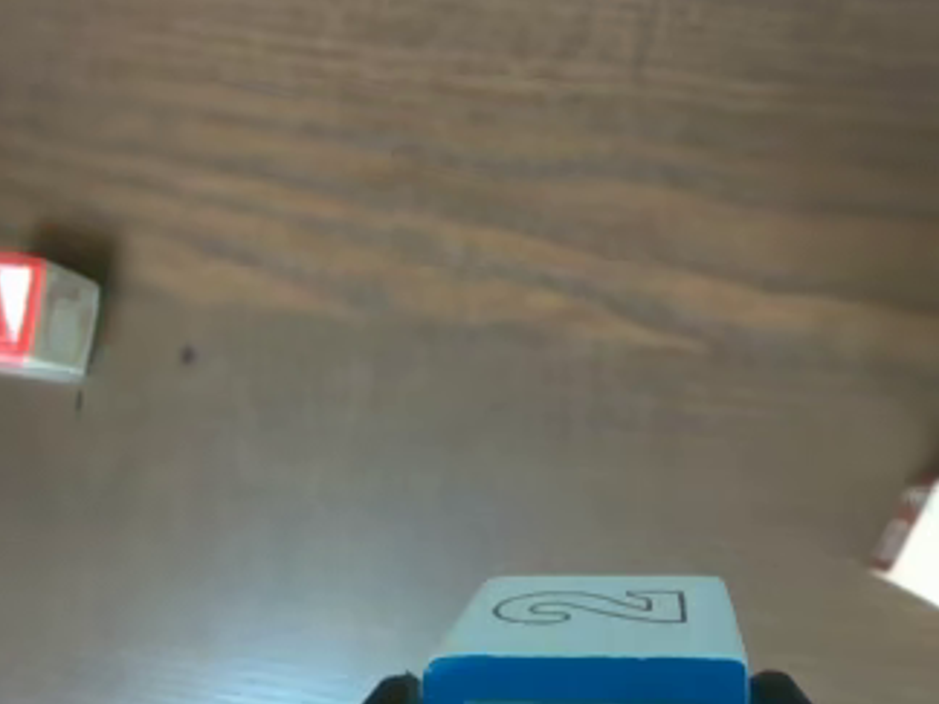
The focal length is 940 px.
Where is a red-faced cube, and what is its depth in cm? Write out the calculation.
Position in the image: (15, 325)
Endpoints: (8, 373), (28, 256)
Apparent span = sqrt((28 - 8)**2 + (373 - 256)**2) = 119 px
Real span ~ 3.4 cm
Distance = focal length * real span / apparent span = 940 * 3.4 / 119 = 26.9 cm
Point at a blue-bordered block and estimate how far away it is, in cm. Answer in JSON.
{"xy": [589, 667], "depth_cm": 8.3}
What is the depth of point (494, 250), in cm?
29.5
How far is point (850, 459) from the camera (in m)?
0.281
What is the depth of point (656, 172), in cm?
29.5
